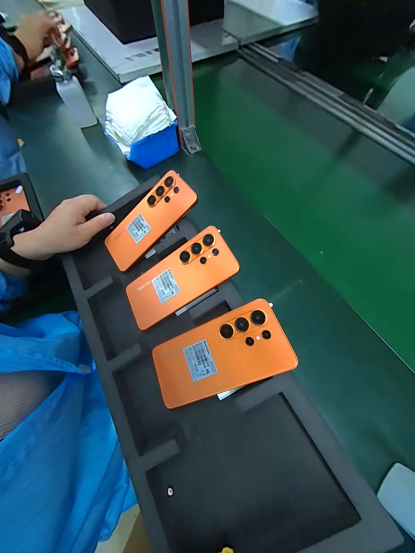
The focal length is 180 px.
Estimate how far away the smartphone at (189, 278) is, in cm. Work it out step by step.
Edges: (131, 308), (228, 246)
True size parallel to the image plane ≈ 16.2 cm
Size in the image = √((228 - 131)² + (308 - 246)²) = 115 px
Distance from the camera = focal length · true size / size in the image = 180 · 16.2 / 115 = 25.4 cm
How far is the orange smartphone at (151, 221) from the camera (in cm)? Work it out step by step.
Edges: (186, 183), (112, 258)
True size parallel to the image plane ≈ 16.9 cm
Size in the image = √((186 - 112)² + (258 - 183)²) = 105 px
Distance from the camera = focal length · true size / size in the image = 180 · 16.9 / 105 = 29.0 cm
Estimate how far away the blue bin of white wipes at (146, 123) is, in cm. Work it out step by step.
Edges: (116, 90), (164, 160)
True size parallel to the image plane ≈ 18.1 cm
Size in the image = √((164 - 116)² + (160 - 90)²) = 85 px
Distance from the camera = focal length · true size / size in the image = 180 · 18.1 / 85 = 38.3 cm
